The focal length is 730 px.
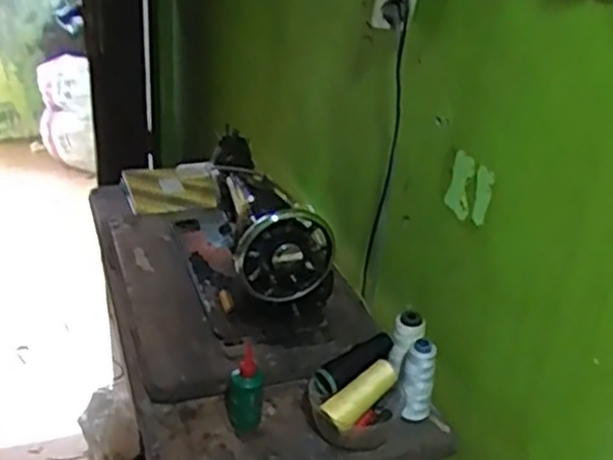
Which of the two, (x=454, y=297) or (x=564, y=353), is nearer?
(x=564, y=353)

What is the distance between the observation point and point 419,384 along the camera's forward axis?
3.090 feet

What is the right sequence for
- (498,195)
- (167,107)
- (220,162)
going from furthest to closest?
1. (167,107)
2. (220,162)
3. (498,195)

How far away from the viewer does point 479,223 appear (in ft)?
3.049

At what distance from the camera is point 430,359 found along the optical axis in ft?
3.019

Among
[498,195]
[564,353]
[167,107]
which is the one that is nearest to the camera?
[564,353]

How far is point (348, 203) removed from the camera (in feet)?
4.122

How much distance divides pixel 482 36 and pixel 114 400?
1263 millimetres

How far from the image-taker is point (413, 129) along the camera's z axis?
3.219 feet

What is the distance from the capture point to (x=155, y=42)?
2.021 m

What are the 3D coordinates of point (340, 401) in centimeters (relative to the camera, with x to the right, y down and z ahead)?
(4.2, 21.4, 90.9)

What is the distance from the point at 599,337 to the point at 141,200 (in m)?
0.907

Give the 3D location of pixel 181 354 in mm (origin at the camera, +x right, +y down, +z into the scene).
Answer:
(-166, 164, 955)

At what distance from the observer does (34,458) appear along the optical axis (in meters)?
1.787

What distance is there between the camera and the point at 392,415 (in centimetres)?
92.6

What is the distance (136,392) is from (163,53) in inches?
56.90

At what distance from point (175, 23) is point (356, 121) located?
938mm

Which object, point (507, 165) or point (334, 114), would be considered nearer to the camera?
point (507, 165)

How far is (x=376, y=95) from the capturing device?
3.990ft

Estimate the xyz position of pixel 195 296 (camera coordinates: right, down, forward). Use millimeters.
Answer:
(-174, 105, 1131)

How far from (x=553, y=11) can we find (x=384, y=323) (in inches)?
22.35

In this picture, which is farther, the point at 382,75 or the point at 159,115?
the point at 159,115

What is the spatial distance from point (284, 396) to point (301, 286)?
152 millimetres
